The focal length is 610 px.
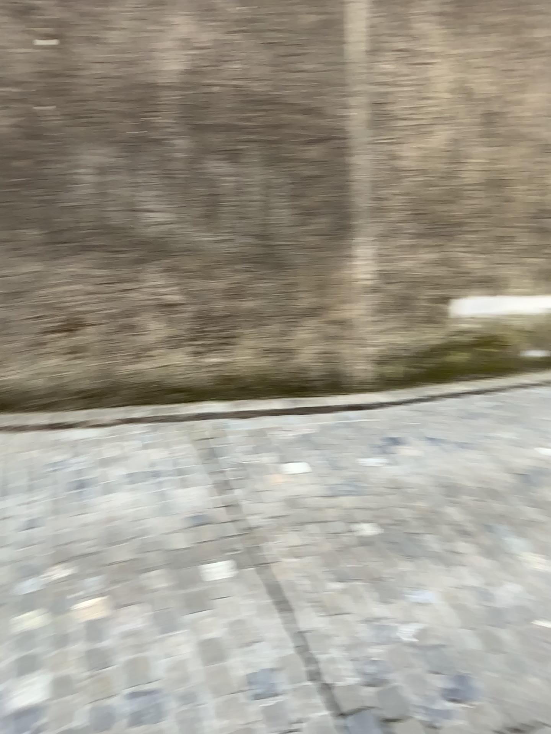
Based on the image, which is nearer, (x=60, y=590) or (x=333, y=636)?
(x=333, y=636)

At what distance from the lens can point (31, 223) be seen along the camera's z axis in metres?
3.04

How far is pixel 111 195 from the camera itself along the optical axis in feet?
10.1

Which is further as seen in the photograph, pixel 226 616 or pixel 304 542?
pixel 304 542

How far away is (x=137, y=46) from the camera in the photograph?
9.71 feet

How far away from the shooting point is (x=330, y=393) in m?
3.61

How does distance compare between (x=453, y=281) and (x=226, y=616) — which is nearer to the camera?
(x=226, y=616)

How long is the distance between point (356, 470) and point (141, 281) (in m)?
1.48

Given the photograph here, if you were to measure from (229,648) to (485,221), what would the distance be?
116 inches

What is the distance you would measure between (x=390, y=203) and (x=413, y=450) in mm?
1397

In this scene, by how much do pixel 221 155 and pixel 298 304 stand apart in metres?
0.89

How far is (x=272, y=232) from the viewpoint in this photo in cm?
330

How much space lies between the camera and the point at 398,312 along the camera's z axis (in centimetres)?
360

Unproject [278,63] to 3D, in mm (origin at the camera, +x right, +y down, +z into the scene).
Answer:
(9, -1538, 3113)

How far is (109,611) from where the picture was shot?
1.90 metres

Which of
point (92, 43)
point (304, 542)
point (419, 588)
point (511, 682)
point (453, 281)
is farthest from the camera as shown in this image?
point (453, 281)

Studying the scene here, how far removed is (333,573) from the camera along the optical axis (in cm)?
209

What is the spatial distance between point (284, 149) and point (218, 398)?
140 centimetres

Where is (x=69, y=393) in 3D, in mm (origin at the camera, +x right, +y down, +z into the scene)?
(-1116, 150, 3283)

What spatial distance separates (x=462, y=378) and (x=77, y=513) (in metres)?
2.52

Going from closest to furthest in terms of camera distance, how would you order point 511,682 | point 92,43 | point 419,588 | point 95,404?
point 511,682 < point 419,588 < point 92,43 < point 95,404

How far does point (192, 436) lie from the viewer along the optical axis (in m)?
3.08

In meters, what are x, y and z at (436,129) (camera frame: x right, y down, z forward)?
(0.90, -1.33, 3.45)
